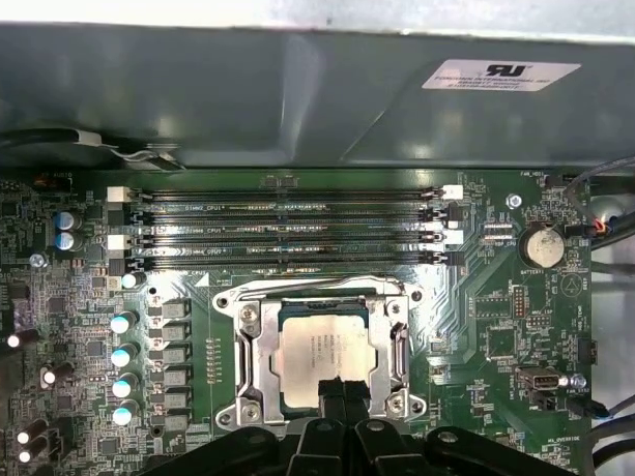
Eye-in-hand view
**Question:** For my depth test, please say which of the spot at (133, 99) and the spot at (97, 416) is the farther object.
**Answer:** The spot at (97, 416)

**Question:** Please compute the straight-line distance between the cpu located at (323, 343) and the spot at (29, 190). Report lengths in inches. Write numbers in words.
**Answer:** Six inches

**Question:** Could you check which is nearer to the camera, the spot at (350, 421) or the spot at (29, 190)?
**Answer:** The spot at (350, 421)

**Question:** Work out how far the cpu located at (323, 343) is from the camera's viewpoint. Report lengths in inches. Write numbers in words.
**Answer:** Eight inches

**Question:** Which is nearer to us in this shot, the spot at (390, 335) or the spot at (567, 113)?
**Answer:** The spot at (567, 113)

